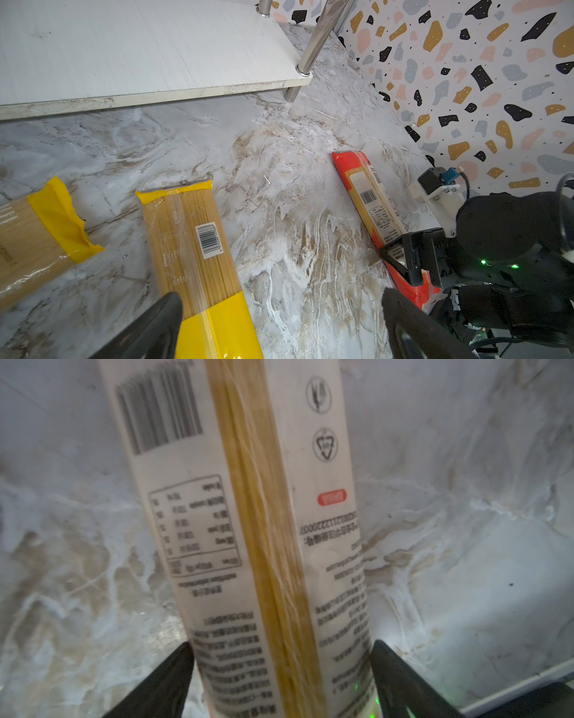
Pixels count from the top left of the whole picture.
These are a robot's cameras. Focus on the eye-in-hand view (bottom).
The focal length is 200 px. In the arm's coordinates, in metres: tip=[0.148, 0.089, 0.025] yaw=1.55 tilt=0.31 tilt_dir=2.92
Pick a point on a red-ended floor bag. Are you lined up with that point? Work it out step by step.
Red-ended floor bag: at (248, 515)
Going straight down, the gripper lands at: (280, 651)
Error right in the image: about -0.011 m
Error up in the image: about 0.061 m
Image right, in the arm's axes = (cos(yaw), sin(yaw)) = (cos(1.55), sin(1.55)) = (0.021, 1.000)
Image up, in the arm's axes = (-sin(yaw), cos(yaw)) = (-1.000, 0.021)
Move = error right * image right + error up * image up = -0.011 * (0.021, 1.000) + 0.061 * (-1.000, 0.021) = (-0.061, -0.010) m
Goal = tip + move = (0.148, 0.089) + (-0.061, -0.010) = (0.087, 0.079) m
Distance to move = sqrt((-0.061)^2 + (-0.010)^2) = 0.062 m
Lined up (within 0.02 m)? 0.062 >= 0.02, so no
